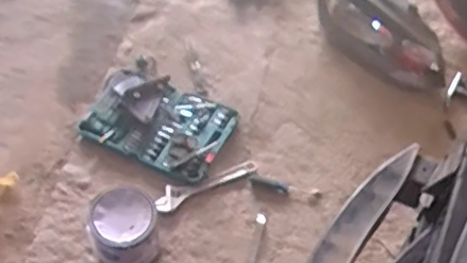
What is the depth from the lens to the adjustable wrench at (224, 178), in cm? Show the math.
Edges: (155, 207), (253, 161)
Real size across the line of sight ≈ 29.3 cm
Apparent size = √((253 - 155)² + (207 - 161)²) = 108 px
Focal length ≈ 620 px
Depth = focal length × real size / apparent size = 620 × 29.3 / 108 = 168.2 cm
